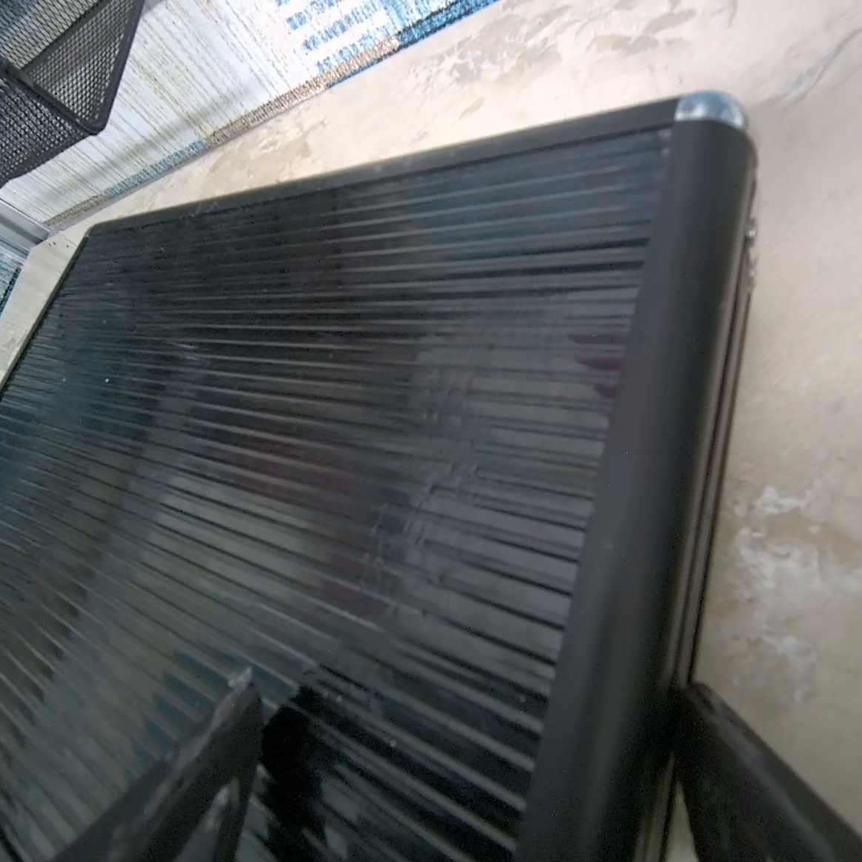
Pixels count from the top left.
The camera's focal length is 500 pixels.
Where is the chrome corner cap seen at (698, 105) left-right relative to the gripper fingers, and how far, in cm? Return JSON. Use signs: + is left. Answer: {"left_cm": -5.1}
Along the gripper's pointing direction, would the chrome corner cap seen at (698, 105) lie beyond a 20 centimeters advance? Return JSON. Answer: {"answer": false}
